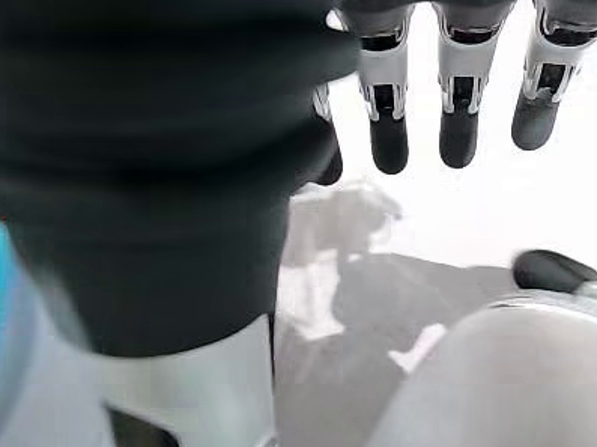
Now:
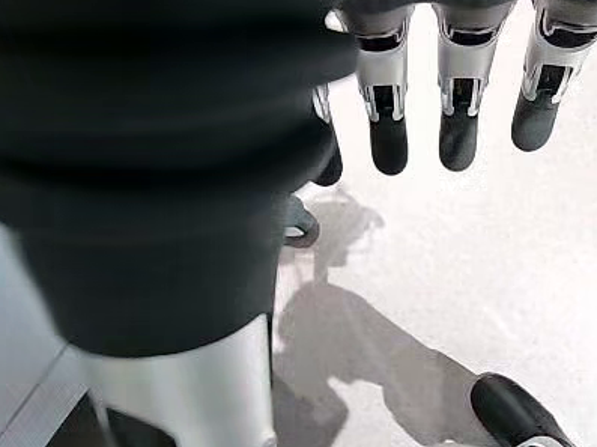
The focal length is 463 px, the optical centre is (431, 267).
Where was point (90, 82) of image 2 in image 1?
on the gripper
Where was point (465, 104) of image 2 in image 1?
on the gripper
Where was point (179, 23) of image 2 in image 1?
on the gripper
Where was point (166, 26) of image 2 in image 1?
on the gripper
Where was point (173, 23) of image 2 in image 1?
on the gripper
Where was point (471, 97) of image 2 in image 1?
on the gripper
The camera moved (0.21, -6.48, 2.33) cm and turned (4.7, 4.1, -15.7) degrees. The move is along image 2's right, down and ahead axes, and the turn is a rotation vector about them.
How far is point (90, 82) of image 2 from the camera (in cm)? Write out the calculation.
In image 1: it moves with the camera, so can't triangulate
Estimated depth ≈ 4.3 cm
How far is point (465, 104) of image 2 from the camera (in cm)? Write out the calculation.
In image 1: it moves with the camera, so can't triangulate
Estimated depth ≈ 14.3 cm
